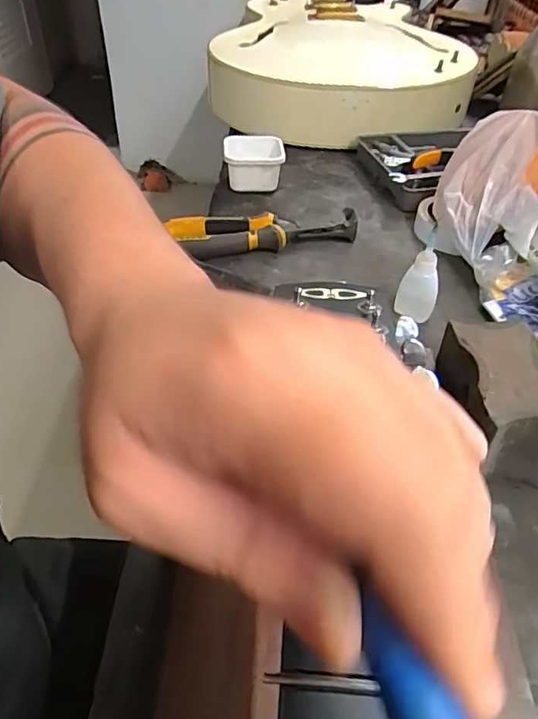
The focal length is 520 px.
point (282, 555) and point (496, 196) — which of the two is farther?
point (496, 196)

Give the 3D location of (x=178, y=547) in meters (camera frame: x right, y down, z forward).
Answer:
(-0.022, 0.045, 0.126)

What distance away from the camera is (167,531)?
125 millimetres

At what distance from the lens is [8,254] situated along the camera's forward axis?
328 mm

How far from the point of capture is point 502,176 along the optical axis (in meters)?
0.493

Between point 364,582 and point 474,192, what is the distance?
0.500 m

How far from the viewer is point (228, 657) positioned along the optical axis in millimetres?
250

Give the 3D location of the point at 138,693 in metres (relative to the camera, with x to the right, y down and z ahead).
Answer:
(-0.065, 0.164, 0.257)

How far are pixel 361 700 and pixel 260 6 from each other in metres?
1.163

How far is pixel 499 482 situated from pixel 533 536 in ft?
0.131

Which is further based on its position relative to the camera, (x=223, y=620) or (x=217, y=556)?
(x=223, y=620)

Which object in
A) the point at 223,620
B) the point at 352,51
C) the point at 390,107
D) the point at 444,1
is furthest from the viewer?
the point at 444,1

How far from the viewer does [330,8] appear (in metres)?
0.948

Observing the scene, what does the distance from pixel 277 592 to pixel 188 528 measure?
2.5 cm

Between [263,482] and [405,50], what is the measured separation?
3.131 ft

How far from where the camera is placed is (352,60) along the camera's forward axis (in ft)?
2.863

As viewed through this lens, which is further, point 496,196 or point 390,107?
point 390,107

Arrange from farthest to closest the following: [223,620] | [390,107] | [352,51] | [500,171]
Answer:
[352,51]
[390,107]
[500,171]
[223,620]

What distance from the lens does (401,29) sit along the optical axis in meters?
0.879

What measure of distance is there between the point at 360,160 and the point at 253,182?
0.558ft

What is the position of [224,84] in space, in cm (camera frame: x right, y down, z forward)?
(-6.6, -40.9, 77.6)

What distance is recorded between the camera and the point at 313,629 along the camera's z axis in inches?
4.54

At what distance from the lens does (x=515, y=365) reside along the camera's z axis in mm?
351
